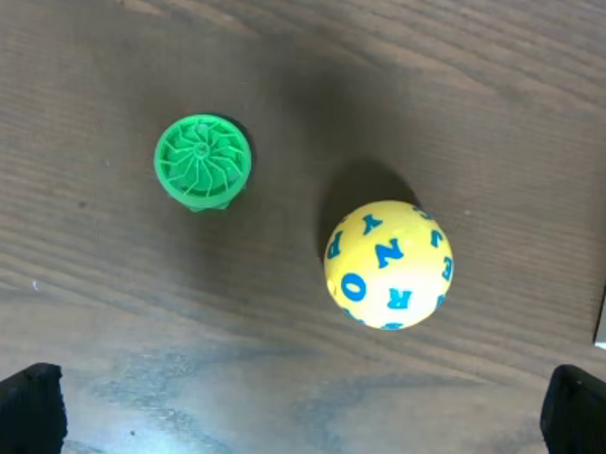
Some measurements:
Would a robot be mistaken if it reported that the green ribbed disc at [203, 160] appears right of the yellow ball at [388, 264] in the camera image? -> yes
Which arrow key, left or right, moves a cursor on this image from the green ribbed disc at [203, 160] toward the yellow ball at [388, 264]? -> right
